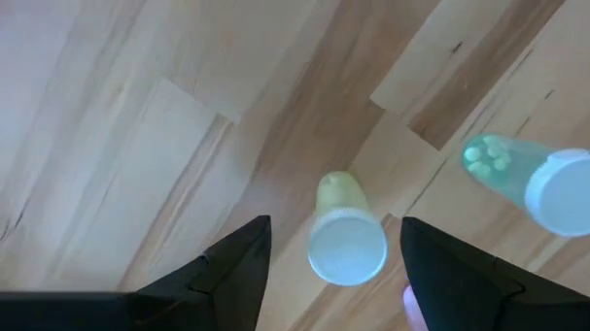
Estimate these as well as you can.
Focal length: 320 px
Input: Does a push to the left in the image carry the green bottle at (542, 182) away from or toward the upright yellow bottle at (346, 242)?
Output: Toward.
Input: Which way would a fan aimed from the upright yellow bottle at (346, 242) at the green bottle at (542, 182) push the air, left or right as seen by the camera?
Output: Right.
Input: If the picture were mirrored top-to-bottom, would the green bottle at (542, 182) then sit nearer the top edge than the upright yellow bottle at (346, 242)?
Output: No.
